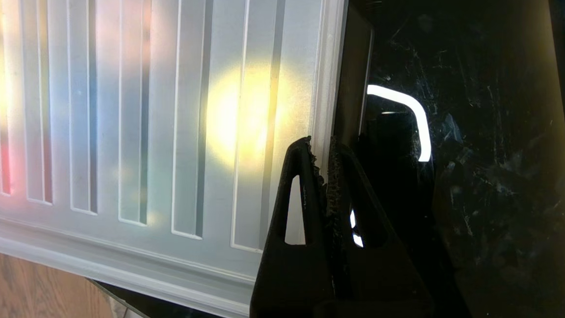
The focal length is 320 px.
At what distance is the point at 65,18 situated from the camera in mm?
167

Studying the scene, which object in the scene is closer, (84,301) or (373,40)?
(373,40)

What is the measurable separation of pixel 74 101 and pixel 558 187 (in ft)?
0.864

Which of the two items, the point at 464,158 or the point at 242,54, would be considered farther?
the point at 464,158

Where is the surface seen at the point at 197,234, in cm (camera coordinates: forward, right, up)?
(16.4, -4.4, -3.9)

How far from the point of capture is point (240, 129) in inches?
6.05

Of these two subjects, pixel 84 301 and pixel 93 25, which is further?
pixel 84 301

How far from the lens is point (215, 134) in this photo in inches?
6.18

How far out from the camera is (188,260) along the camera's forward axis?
16.6 cm

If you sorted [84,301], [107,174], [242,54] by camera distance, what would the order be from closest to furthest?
[242,54], [107,174], [84,301]

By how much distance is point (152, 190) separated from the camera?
168mm

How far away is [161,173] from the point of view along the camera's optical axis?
16.6 cm

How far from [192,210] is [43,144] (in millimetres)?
96

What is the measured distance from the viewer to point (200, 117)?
15.8 cm

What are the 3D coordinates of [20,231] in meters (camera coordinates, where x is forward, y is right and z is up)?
(0.186, -0.153, -0.043)

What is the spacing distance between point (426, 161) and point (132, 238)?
0.171 metres

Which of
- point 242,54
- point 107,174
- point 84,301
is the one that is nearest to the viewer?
point 242,54

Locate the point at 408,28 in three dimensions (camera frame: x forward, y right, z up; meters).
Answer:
(0.177, 0.071, 0.074)

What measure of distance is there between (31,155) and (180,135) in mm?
93

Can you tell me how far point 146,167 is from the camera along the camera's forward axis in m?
0.167

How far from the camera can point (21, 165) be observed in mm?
183

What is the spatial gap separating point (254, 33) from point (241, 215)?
0.286ft

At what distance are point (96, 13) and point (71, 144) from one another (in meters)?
0.071
